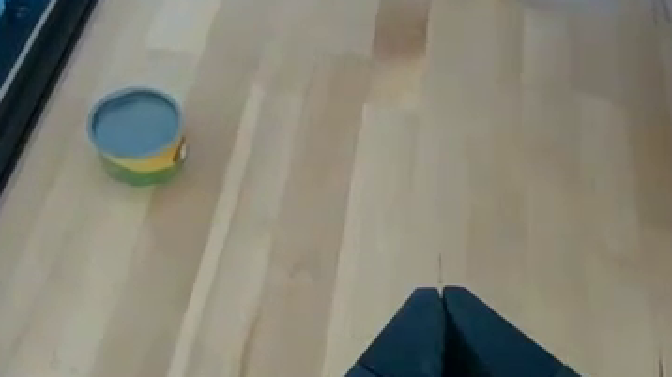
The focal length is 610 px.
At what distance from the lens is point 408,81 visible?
533mm

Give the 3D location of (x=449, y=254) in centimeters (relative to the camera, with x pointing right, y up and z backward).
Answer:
(8.5, -4.9, -44.7)

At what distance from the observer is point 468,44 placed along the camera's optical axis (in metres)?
0.56

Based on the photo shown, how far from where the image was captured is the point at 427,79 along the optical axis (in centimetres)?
53.6

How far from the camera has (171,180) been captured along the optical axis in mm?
459

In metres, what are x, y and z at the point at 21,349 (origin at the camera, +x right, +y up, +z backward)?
(-0.194, -0.100, -0.385)

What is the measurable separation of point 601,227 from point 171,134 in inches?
13.30

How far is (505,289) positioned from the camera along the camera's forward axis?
0.44 meters

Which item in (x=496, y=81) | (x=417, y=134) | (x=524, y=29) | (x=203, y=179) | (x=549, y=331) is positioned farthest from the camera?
(x=524, y=29)

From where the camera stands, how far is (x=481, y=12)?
1.934 feet

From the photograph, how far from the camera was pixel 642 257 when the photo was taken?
46.0cm

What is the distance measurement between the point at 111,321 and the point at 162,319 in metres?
0.03

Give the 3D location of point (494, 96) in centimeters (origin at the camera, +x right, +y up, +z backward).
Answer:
(14.1, 8.1, -53.3)

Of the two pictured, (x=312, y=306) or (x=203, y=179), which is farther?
(x=203, y=179)

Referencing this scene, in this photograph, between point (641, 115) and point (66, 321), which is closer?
point (66, 321)

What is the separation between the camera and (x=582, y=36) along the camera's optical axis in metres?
0.59

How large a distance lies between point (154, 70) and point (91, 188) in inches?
4.69

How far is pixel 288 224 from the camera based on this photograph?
44.9 centimetres

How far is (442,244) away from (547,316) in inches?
3.61

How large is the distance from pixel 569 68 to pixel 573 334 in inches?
10.37

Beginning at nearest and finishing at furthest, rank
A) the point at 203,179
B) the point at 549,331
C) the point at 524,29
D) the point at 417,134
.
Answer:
the point at 549,331 → the point at 203,179 → the point at 417,134 → the point at 524,29

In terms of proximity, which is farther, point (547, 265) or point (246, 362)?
point (547, 265)

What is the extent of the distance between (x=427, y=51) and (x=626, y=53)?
202 mm
